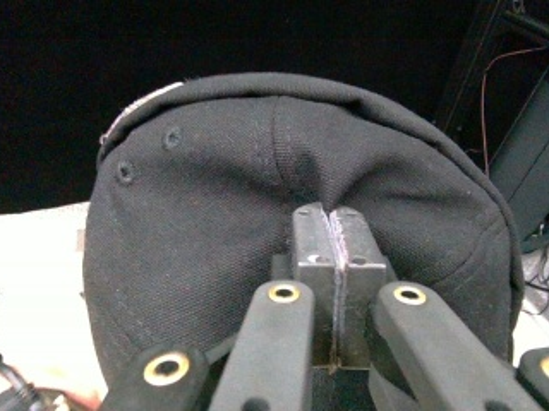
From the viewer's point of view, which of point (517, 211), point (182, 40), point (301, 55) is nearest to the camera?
point (182, 40)

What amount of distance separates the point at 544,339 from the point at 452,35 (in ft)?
3.360

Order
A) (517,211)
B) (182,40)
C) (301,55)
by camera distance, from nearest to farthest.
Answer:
(182,40) → (301,55) → (517,211)

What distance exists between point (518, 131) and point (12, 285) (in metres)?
1.639

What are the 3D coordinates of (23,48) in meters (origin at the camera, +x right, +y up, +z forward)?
(-0.590, 0.369, 0.892)

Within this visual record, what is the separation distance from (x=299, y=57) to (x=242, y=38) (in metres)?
0.179

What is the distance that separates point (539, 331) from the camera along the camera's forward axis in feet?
3.870

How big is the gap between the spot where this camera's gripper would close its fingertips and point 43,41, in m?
1.037

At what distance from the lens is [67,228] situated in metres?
1.226

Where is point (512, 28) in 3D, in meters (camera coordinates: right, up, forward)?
(0.692, 0.518, 1.053)

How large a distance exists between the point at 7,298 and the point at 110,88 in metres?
0.651

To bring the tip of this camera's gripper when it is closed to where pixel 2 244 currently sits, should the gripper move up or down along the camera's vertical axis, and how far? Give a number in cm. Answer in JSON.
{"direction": "down", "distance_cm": 11.3}

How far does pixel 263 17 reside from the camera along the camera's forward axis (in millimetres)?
985

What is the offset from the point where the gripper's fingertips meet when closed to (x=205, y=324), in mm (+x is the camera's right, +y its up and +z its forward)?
(-32, -27, -6)

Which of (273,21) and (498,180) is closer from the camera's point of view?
(273,21)

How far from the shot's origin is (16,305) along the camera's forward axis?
1.038 m

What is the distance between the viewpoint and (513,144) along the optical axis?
1239mm

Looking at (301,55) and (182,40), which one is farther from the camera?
(301,55)

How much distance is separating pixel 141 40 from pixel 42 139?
0.407m

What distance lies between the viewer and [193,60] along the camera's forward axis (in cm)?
101.7

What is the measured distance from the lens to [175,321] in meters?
0.108

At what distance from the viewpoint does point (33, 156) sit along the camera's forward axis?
3.569ft

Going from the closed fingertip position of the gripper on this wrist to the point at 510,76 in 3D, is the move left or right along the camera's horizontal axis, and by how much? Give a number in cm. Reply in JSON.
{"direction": "right", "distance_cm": 74.5}

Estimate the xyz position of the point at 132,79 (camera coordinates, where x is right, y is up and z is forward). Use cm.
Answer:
(-37.9, 33.9, 101.2)

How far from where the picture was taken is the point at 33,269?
1119mm

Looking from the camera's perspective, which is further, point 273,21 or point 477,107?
point 477,107

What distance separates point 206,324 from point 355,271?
50mm
